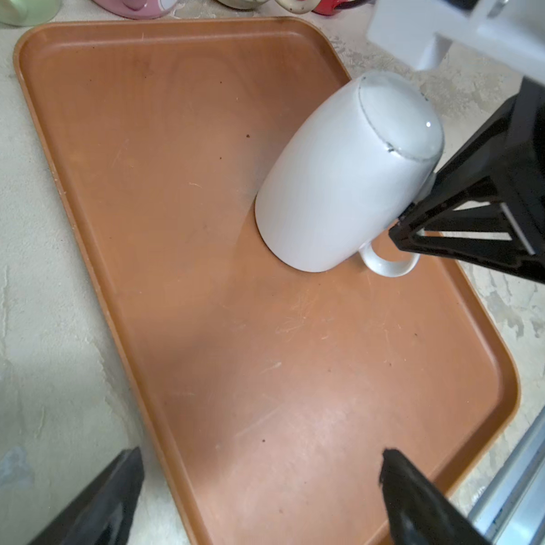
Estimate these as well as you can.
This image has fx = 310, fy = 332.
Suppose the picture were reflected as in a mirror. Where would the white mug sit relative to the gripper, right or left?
left
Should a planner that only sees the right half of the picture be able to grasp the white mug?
yes
